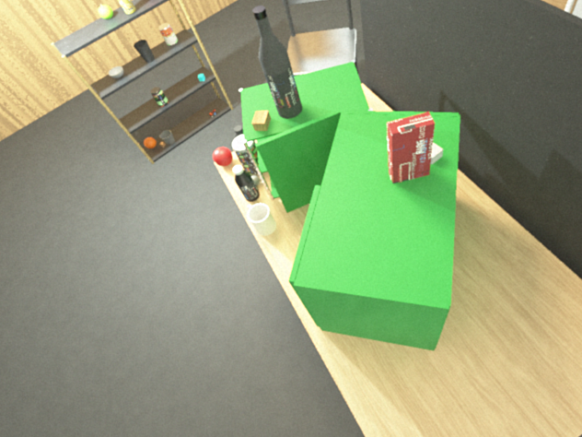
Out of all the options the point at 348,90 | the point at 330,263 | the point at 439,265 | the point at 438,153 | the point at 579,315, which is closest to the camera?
the point at 439,265

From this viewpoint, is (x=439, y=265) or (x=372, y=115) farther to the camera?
(x=372, y=115)

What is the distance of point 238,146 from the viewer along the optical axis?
130.5cm

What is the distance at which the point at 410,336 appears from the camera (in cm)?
86.4

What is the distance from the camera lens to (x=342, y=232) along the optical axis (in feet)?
2.62

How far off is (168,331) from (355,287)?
5.214 feet

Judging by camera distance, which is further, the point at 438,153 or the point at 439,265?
the point at 438,153

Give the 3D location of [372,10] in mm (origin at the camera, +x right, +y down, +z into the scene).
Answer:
(278, -708, 1242)

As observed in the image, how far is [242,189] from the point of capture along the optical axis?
1.28 meters

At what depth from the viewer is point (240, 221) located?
7.581 feet

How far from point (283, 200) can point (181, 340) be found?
1172 millimetres

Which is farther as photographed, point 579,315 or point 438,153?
point 579,315

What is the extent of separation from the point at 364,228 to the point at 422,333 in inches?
11.05

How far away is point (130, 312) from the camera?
84.93 inches

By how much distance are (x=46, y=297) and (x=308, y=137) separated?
2.12m

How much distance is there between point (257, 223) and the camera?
118.2cm

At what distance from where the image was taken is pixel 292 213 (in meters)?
1.27

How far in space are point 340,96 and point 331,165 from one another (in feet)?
0.99

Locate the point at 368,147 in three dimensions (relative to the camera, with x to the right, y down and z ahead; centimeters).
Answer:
(19.4, -17.8, 90.8)

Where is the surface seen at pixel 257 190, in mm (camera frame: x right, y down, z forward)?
(-117, -99, 1320)

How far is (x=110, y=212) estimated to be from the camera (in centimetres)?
261.6

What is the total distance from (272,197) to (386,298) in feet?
2.28

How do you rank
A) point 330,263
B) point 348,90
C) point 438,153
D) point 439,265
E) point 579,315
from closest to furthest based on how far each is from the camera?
point 439,265, point 330,263, point 438,153, point 579,315, point 348,90
